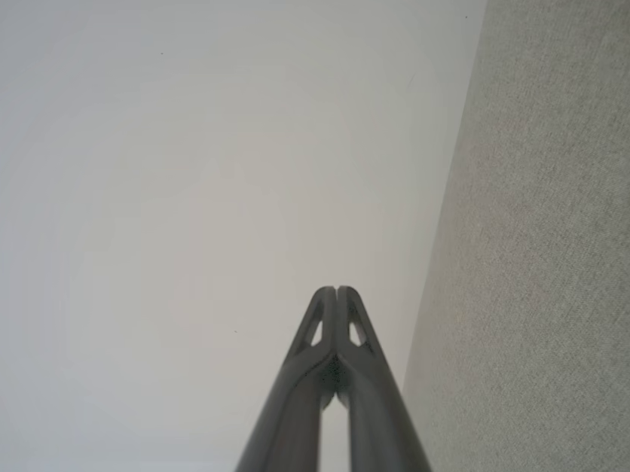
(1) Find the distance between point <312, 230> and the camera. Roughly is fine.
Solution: ~60 centimeters
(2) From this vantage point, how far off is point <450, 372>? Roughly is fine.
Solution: ~35 centimeters
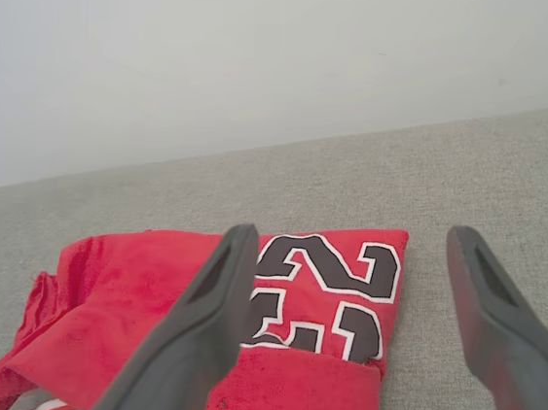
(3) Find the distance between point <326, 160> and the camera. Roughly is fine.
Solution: ~42 centimeters
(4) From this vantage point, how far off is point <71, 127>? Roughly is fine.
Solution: ~79 centimeters
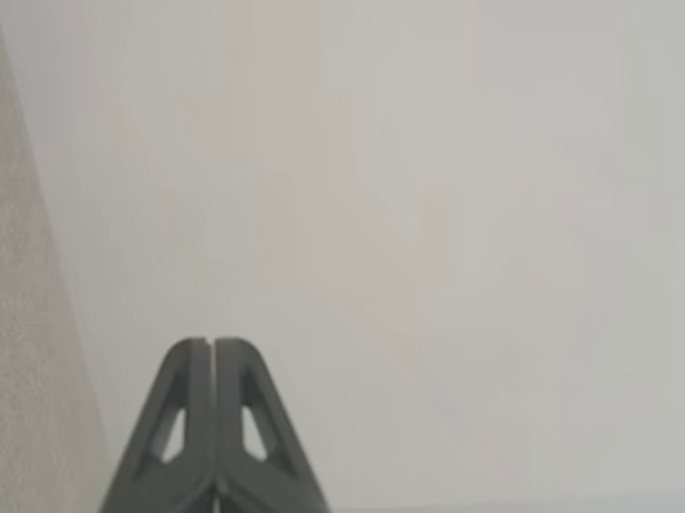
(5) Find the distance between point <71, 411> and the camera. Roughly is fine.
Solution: ~44 centimeters
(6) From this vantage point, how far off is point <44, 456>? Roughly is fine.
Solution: ~37 centimeters
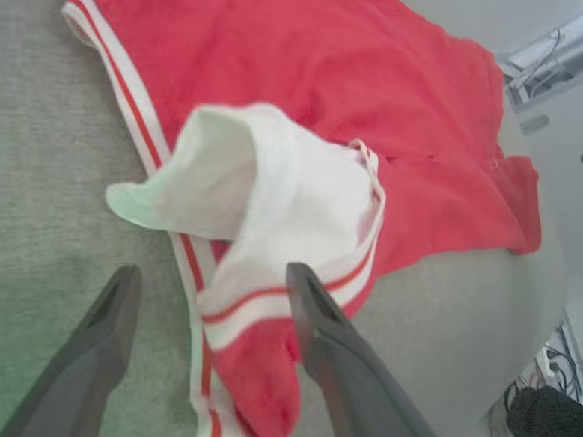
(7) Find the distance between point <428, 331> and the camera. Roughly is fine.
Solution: ~26 centimeters
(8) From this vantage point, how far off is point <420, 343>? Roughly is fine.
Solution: ~25 centimeters
